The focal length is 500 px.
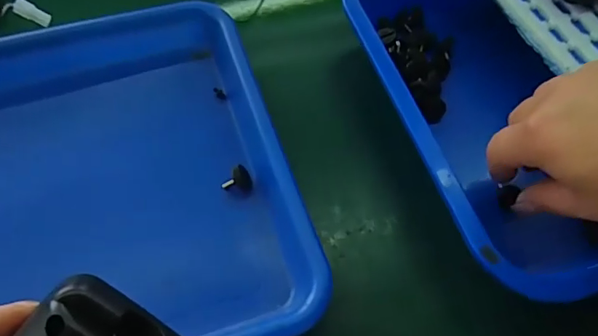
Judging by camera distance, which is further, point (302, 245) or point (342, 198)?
point (342, 198)

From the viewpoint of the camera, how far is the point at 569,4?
0.343 meters

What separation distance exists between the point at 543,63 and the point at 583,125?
0.424ft

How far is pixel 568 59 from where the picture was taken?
0.317 metres

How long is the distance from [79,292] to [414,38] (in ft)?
1.007

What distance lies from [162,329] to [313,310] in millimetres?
98

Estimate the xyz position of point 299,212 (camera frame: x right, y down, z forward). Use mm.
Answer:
(0, 25, 289)

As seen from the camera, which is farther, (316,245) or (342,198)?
(342,198)

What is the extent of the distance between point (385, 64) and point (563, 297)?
0.553ft

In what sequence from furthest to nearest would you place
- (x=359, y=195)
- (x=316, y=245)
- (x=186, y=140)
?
(x=359, y=195) > (x=186, y=140) > (x=316, y=245)

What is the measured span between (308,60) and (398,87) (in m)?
0.167

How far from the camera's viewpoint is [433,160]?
28.9 centimetres

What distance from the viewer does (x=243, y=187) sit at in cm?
31.3

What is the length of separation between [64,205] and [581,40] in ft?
1.227

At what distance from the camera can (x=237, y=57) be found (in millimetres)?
345

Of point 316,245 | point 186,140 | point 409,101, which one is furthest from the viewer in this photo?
point 186,140

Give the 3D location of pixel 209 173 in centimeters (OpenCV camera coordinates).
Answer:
(-6.3, 0.4, 34.8)

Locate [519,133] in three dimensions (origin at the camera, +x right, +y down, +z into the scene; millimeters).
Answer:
(108, -17, 245)

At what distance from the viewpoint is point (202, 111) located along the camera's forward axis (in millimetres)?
354

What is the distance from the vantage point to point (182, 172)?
35.3 cm

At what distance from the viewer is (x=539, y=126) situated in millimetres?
234

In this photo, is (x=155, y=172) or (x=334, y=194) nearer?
(x=155, y=172)

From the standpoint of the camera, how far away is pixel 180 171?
352 mm
